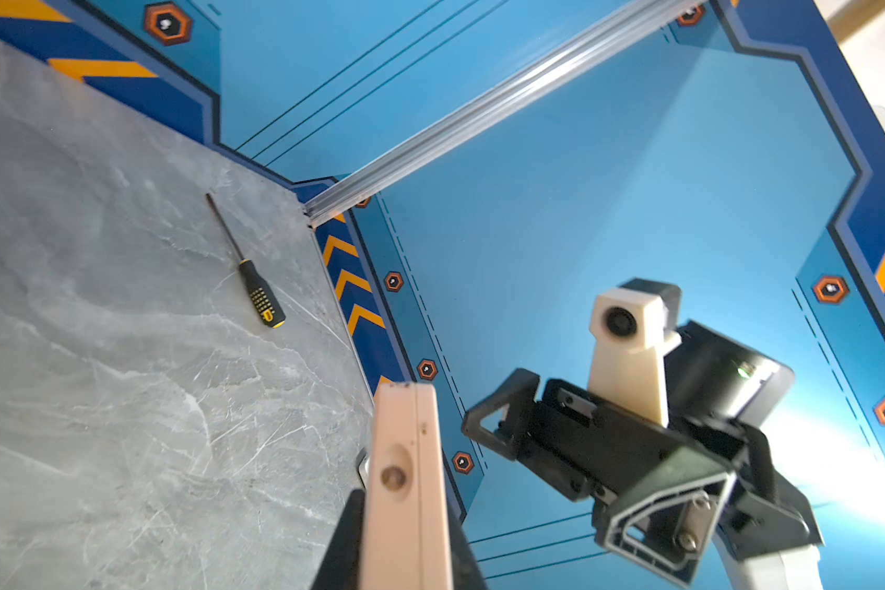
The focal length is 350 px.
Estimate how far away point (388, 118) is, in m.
0.646
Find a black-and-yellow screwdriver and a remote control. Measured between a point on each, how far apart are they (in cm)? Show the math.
Black-and-yellow screwdriver: pixel (250, 277), depth ≈ 47.9 cm
Remote control: pixel (406, 488), depth ≈ 6.9 cm
Gap in the image plane ≈ 21.5 cm
Depth gap = 47.9 - 6.9 = 41.0 cm
Total distance = √(gap in the image plane² + depth gap²) = √(21.5² + 41.0²) = 46.3 cm
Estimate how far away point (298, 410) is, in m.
0.490
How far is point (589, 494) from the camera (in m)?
0.239
